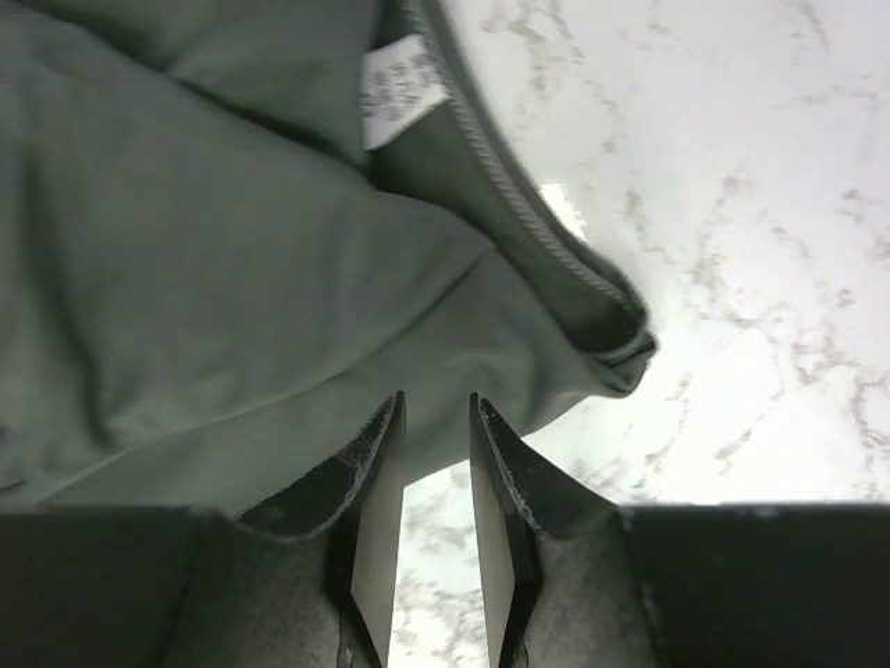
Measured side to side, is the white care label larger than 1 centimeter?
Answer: Yes.
